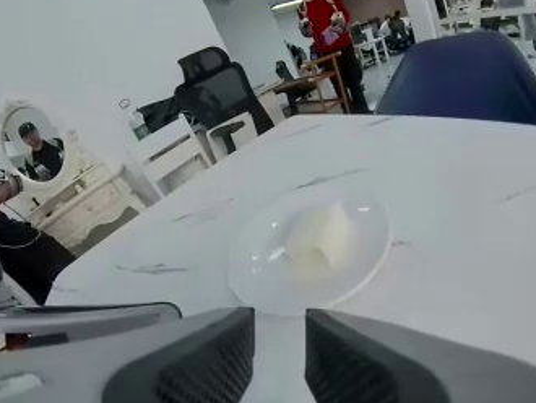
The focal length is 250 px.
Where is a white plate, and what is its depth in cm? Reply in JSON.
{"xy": [263, 278], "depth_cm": 20.5}
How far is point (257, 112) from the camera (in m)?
1.549
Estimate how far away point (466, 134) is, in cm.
24.8
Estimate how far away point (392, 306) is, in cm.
13.9
